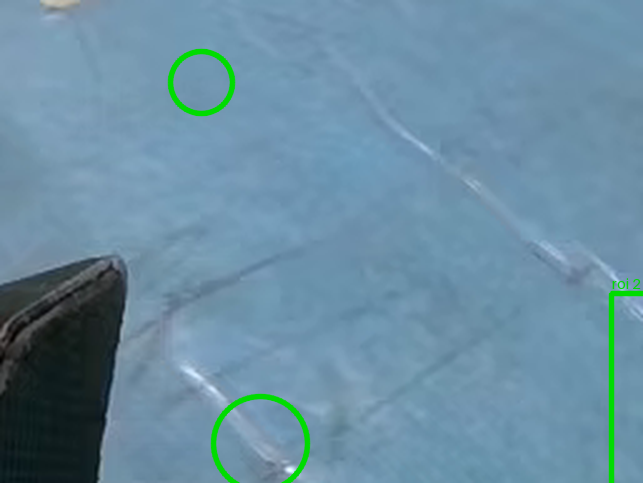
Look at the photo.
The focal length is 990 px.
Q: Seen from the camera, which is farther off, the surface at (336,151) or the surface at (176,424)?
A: The surface at (336,151).
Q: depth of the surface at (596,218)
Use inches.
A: I'd estimate 7.5 inches.
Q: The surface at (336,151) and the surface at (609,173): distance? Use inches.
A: Around 2.3 inches, point to point.
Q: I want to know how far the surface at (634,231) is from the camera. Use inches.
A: Close to 7.3 inches.
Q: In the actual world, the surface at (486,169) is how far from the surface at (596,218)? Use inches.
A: Around 1.0 inches.
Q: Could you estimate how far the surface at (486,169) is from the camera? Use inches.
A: Roughly 8.1 inches from the viewpoint.
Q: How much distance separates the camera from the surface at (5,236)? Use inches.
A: Somewhere near 8.0 inches.
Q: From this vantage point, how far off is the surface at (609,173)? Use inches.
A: Maybe 7.9 inches.
